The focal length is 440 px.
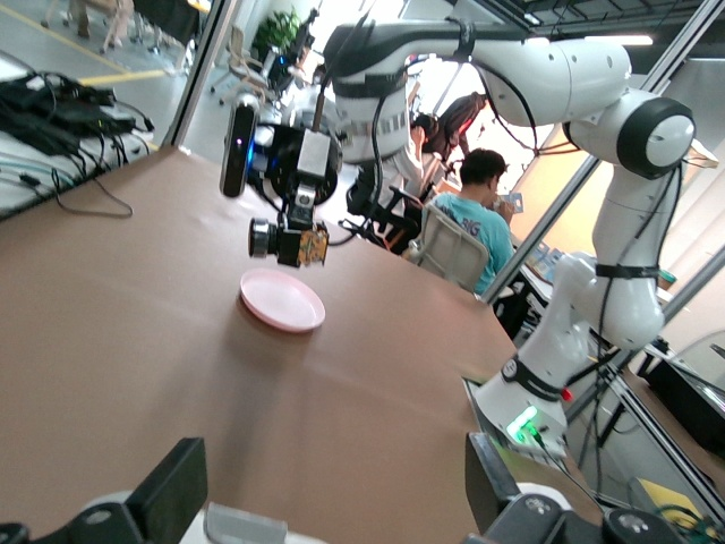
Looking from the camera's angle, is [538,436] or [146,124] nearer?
[538,436]

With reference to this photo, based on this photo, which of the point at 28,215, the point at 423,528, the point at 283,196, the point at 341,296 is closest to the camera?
the point at 283,196

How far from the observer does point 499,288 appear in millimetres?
1711

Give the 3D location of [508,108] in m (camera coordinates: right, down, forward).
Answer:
(0.194, -0.230, 0.595)

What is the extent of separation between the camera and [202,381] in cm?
64.7

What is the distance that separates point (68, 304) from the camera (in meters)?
0.64

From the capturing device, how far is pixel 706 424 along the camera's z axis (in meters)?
1.60

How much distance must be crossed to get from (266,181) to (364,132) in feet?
0.45

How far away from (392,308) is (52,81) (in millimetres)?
1058

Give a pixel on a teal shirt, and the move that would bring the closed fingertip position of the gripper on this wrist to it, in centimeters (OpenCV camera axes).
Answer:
(467, 222), offset (57.7, -36.5, 229.2)

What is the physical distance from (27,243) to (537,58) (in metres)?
0.81

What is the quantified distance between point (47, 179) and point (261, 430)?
2.267ft

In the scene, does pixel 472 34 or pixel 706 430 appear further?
pixel 706 430

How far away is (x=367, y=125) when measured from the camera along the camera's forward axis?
545mm

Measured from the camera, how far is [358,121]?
0.54m

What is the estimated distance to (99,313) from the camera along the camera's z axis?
0.65 m

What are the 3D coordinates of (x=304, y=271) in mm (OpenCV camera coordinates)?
(-157, -14, 1119)

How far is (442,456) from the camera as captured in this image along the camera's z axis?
782 millimetres
